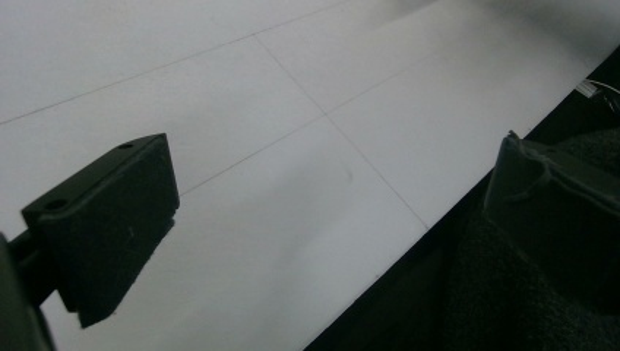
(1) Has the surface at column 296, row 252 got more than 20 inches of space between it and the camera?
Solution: No
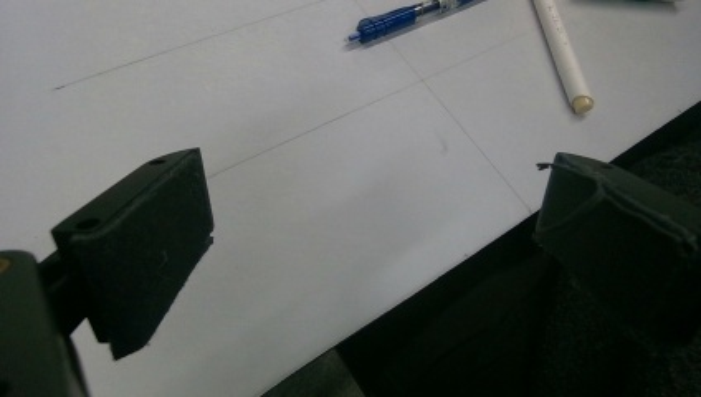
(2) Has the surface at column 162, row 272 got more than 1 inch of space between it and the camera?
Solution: Yes
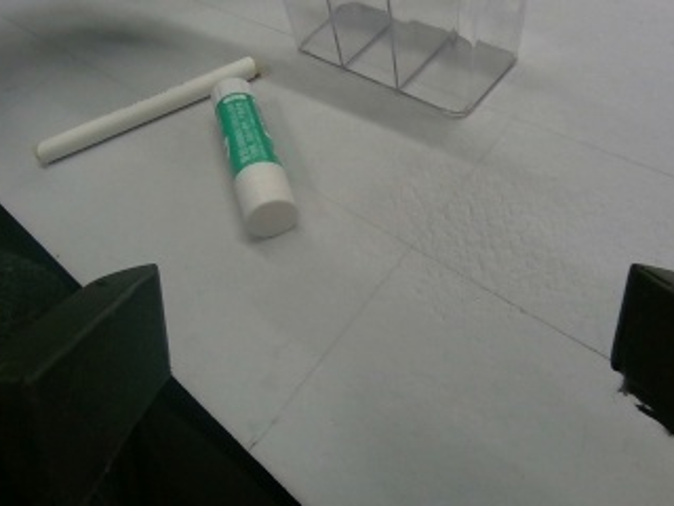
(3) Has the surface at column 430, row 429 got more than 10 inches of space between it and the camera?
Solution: No
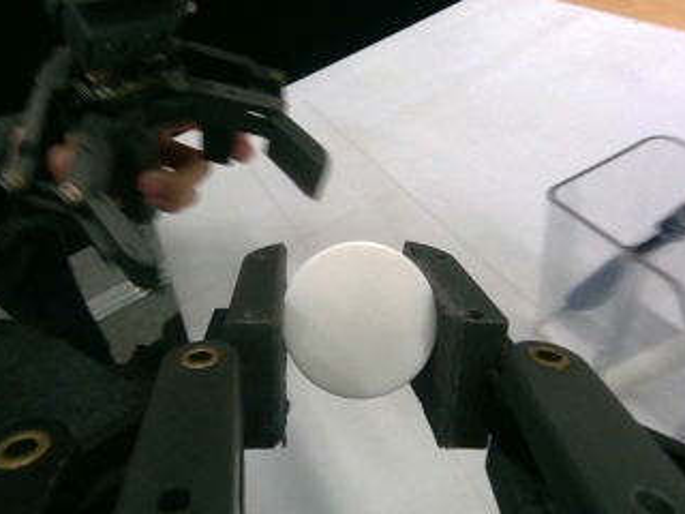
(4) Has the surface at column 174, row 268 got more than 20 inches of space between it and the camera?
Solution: No
